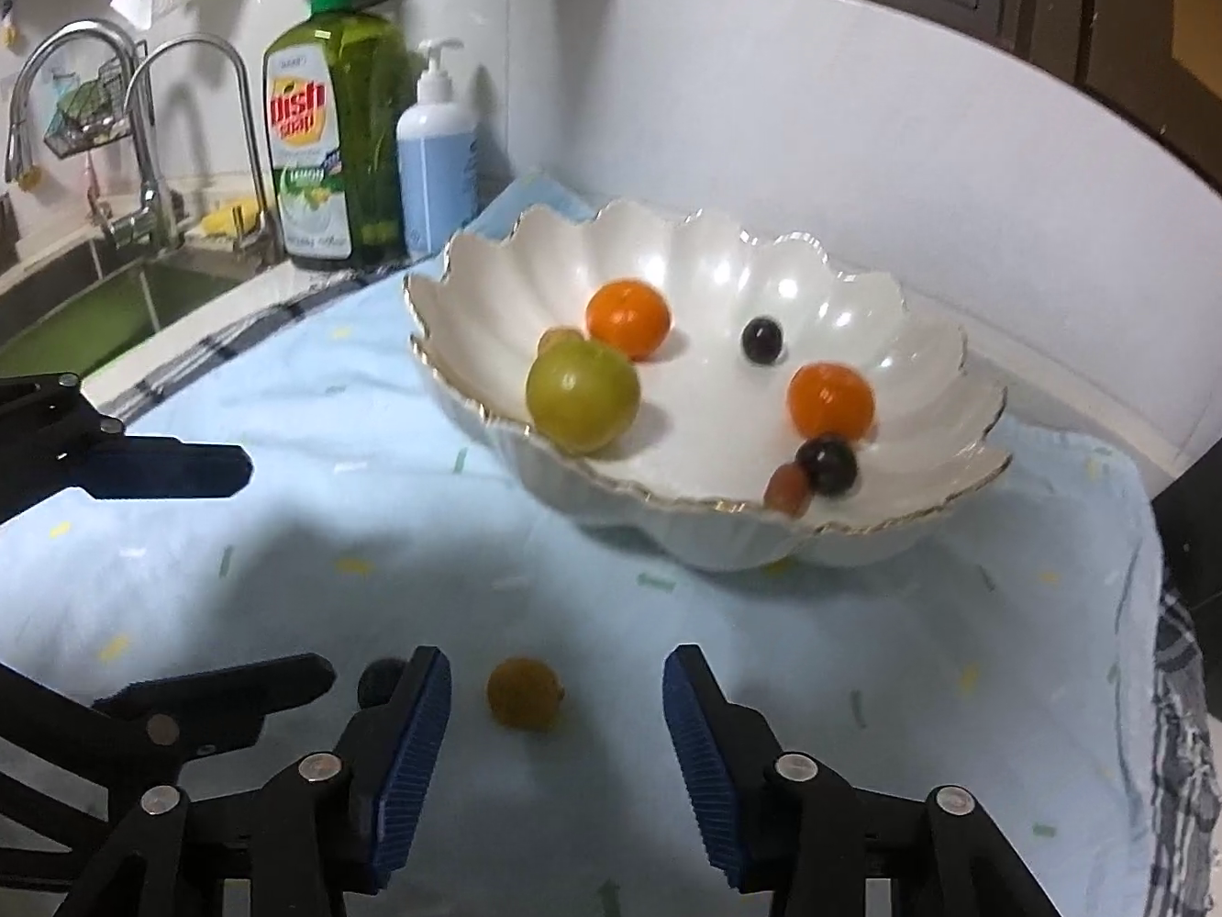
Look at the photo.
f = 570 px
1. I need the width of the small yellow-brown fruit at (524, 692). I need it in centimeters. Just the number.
2
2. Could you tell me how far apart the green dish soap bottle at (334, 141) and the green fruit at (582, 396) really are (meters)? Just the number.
0.30
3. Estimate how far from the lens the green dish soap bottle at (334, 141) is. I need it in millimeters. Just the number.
325
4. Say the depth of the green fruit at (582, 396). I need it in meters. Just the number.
0.22
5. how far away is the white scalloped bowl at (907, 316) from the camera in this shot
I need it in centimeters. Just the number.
27
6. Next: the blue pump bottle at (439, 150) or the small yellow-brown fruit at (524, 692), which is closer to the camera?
small yellow-brown fruit
